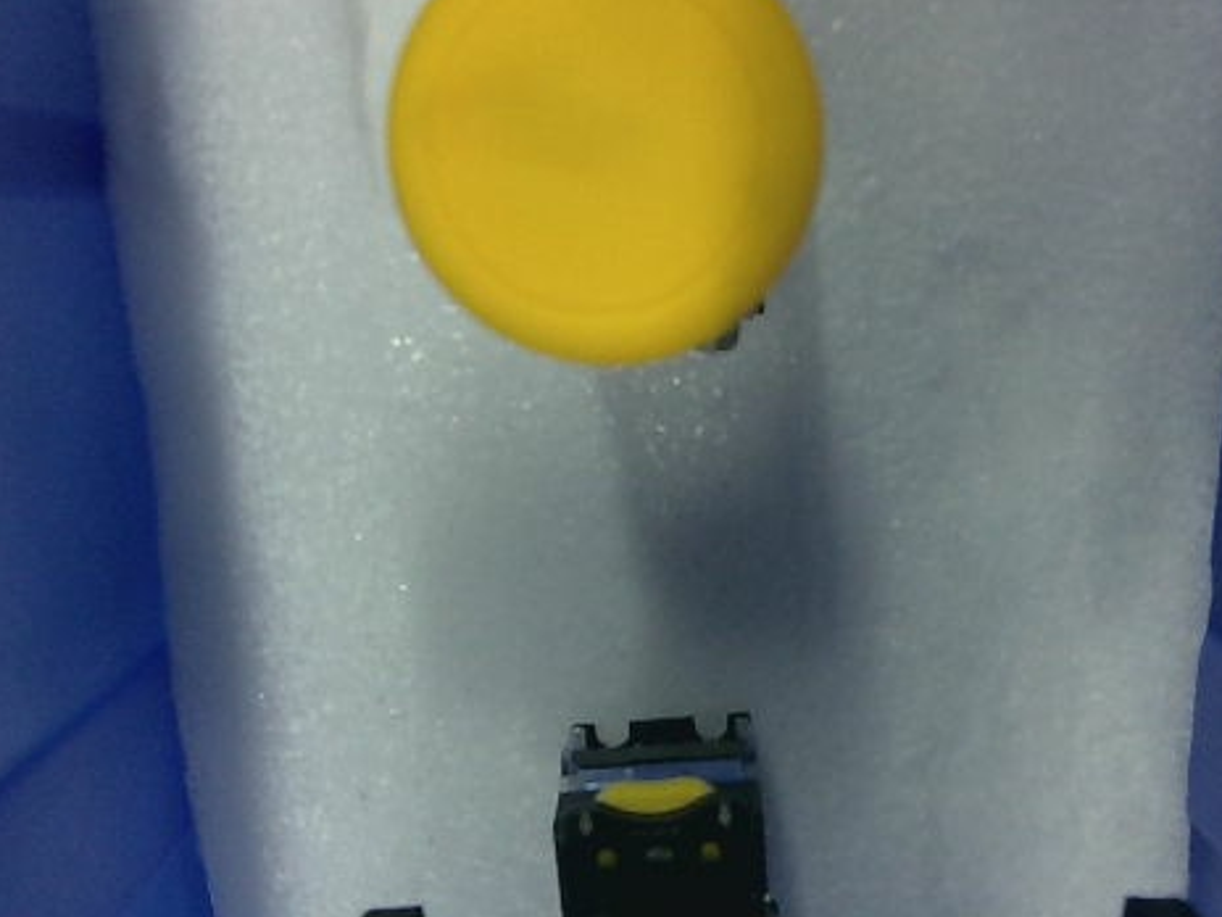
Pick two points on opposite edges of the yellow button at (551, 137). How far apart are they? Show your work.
Real size: about 3.8 cm
Edge pixels: (391, 137), (823, 137)
Size in the image = 823 - 391 = 432 px
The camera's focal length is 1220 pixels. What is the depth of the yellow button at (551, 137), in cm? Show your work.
Distance = focal length * real size / size in the image = 1220 * 3.8 / 432 = 10.7 cm
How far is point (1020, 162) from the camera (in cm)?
17.9
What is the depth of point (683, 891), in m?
0.16
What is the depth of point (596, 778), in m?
0.17
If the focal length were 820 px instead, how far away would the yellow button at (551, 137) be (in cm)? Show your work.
Distance = focal length * real size / size in the image = 820 * 3.8 / 432 = 7.2 cm
